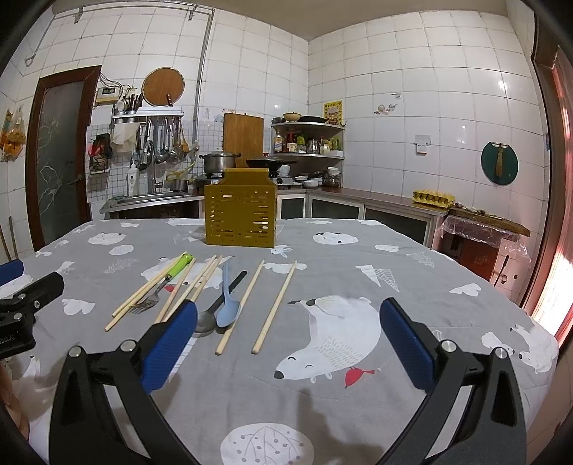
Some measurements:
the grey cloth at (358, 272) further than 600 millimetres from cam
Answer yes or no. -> No
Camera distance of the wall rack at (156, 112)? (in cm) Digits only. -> 129.1
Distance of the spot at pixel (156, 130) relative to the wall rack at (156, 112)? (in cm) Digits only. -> 14.5
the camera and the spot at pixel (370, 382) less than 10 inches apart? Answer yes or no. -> Yes
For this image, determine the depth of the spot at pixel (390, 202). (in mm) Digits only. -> 1284
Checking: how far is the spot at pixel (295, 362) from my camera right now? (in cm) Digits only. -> 18.0
